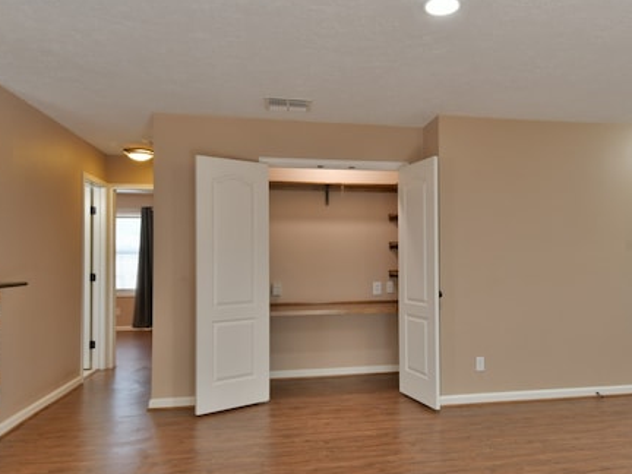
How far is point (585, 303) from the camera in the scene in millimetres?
4378

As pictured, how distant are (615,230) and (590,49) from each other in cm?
218

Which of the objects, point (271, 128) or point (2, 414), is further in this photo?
point (271, 128)

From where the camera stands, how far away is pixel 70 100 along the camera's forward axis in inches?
169

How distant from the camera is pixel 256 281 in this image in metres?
4.56

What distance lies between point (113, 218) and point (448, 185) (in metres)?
4.16

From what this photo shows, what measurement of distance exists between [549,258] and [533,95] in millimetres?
1497

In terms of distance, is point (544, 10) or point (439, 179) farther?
point (439, 179)

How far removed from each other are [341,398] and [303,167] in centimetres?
218

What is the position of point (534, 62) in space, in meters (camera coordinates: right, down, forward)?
(1.42, -1.13, 3.14)

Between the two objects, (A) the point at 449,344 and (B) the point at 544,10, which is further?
(A) the point at 449,344

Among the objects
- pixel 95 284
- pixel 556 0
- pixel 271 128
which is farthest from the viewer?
pixel 95 284

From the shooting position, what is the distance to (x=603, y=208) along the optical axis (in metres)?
4.42

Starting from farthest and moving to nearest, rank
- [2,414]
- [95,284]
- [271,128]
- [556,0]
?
[95,284] → [271,128] → [2,414] → [556,0]

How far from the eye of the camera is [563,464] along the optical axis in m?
2.91

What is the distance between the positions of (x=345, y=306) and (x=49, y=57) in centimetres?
328

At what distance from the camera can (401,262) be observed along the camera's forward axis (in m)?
4.70

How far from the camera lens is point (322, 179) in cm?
555

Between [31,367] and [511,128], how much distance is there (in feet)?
15.1

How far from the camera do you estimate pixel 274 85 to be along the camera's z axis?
3.79 metres

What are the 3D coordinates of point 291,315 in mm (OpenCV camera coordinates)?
(-229, 797, 5163)

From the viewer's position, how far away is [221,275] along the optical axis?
14.4 ft

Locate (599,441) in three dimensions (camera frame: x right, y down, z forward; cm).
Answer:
(196, 141, 325)
